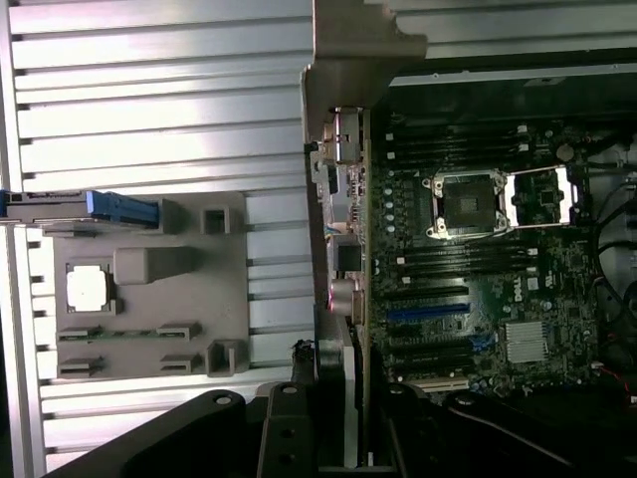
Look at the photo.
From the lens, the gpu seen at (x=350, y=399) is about 11.4 centimetres away.
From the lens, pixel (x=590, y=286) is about 44.2 centimetres away.
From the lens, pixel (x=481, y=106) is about 37.1 centimetres away.
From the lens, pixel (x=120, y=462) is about 7.4 centimetres away.
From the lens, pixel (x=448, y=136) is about 43.7 centimetres away.
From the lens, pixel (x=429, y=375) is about 43.8 centimetres away.
